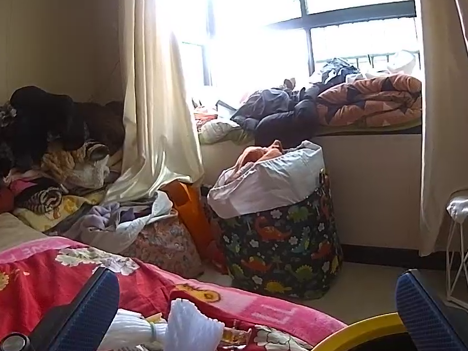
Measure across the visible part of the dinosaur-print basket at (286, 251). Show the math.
Real size ≈ 50.1 cm
Edges: (226, 262), (336, 229)
Apparent size = sqrt((336 - 226)^2 + (262 - 229)^2) = 115 px
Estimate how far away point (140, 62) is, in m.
1.834
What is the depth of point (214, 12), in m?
2.679
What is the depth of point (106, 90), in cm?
237.2
